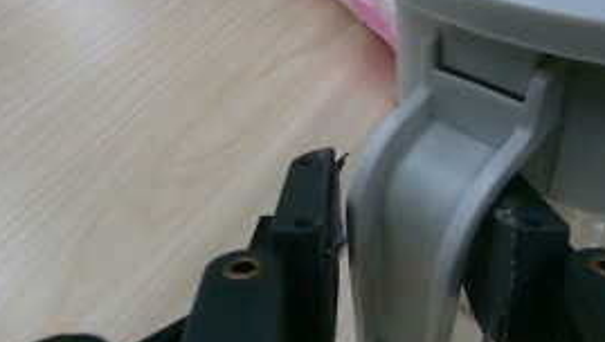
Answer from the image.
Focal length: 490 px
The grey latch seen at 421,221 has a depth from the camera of 7.8 cm.
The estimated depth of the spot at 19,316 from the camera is 18.2 cm.
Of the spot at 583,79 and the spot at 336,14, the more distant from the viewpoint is the spot at 336,14.
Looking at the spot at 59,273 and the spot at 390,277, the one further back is the spot at 59,273.
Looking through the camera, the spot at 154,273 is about 18.4 cm away.
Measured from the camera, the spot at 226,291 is 6.7 cm away.
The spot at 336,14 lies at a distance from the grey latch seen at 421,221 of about 23.2 cm.
